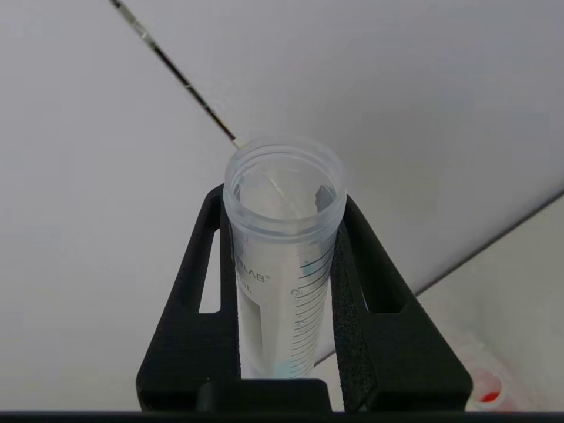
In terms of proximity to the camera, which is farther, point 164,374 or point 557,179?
point 557,179

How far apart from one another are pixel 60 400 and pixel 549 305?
1.817 ft

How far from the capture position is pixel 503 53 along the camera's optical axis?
33.5 cm

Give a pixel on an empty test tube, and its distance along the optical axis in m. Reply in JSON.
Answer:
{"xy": [285, 247], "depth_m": 0.105}

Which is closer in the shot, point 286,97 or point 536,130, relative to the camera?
point 286,97

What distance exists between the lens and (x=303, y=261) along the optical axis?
110mm

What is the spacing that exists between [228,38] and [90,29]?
89mm

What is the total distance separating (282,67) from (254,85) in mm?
24

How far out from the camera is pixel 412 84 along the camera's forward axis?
0.32m

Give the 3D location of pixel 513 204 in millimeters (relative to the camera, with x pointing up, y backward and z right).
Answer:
(8, -475, 272)

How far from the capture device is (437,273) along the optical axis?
0.51 meters

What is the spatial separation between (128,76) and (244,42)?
8.3 centimetres

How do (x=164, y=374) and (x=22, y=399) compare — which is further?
(x=22, y=399)

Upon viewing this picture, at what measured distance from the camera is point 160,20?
9.19 inches

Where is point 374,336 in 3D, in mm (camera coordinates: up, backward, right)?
(-24, -74, 17)

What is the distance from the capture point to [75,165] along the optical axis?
26.7 centimetres

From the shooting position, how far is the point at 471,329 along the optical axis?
0.45m

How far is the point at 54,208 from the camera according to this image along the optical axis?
0.919ft
